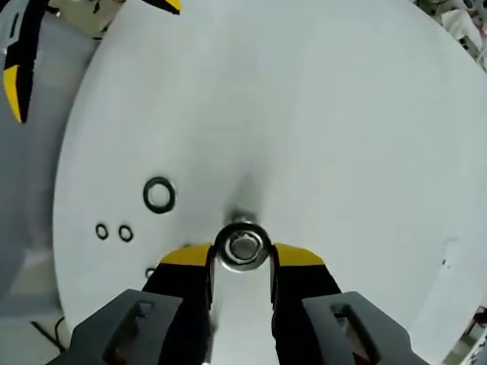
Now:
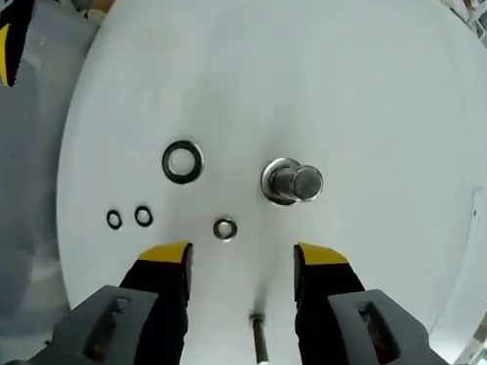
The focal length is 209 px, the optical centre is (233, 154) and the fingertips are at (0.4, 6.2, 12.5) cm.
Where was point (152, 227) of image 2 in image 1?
[132, 243]
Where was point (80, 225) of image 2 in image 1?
[73, 229]
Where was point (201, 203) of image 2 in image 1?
[173, 231]
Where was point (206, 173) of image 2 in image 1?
[178, 207]
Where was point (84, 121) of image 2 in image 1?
[81, 138]
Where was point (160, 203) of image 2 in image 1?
[139, 225]
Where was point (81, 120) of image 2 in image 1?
[78, 136]
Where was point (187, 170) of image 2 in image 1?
[163, 203]
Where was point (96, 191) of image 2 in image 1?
[88, 205]
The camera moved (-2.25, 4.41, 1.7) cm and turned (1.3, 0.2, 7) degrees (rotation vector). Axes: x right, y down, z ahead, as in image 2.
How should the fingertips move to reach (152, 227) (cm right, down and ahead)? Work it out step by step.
Match in image 1: (132, 243)
Lens distortion: too large to triangulate
Depth by eye: about 16.0 cm
Right of the camera: about -6.9 cm
Down from the camera: about 6.2 cm
From the fingertips = (right, down, depth) - fingertips = (-6.9, 6.2, 16.0) - (0.4, 6.2, 12.5) = (-7.3, 0.0, 3.5) cm
Between the fingers? no
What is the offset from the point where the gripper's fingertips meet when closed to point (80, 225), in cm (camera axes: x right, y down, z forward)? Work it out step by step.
Match in image 1: (73, 229)
Lens distortion: too large to triangulate
Depth by eye: about 16.3 cm
Right of the camera: about -15.9 cm
Down from the camera: about 7.4 cm
From the fingertips = (right, down, depth) - fingertips = (-15.9, 7.4, 16.3) - (0.4, 6.2, 12.5) = (-16.3, 1.2, 3.8) cm
Between the fingers? no
